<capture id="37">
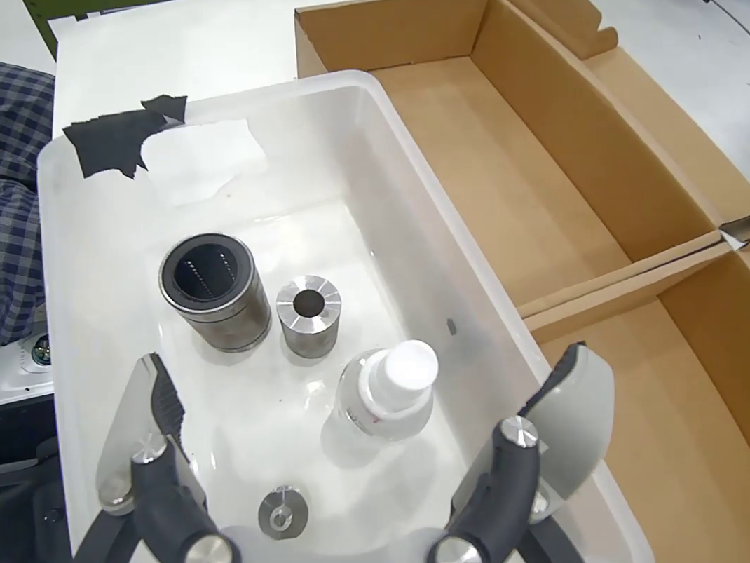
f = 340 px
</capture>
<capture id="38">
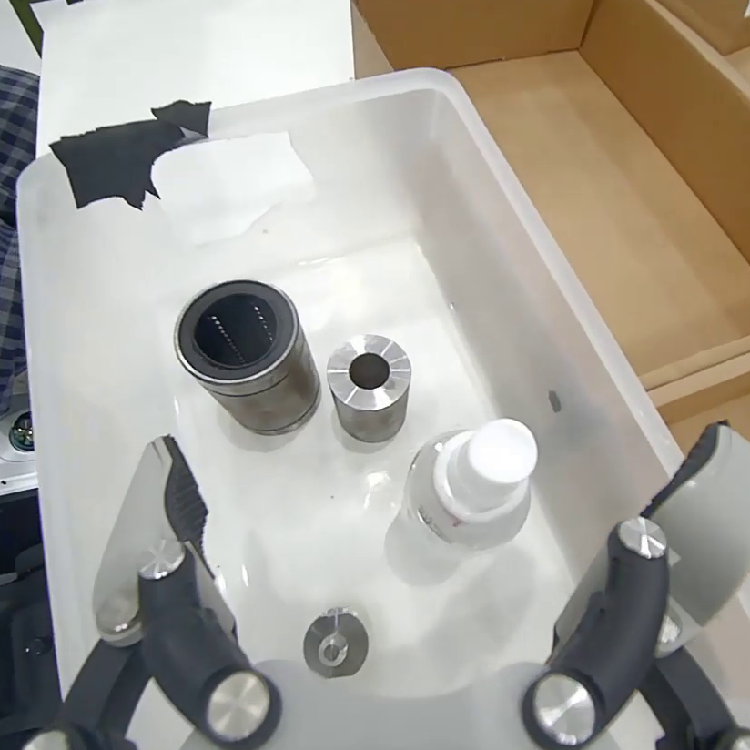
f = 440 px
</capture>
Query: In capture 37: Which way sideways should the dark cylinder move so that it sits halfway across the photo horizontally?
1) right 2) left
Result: 1
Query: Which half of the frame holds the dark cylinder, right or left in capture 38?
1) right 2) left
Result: 2
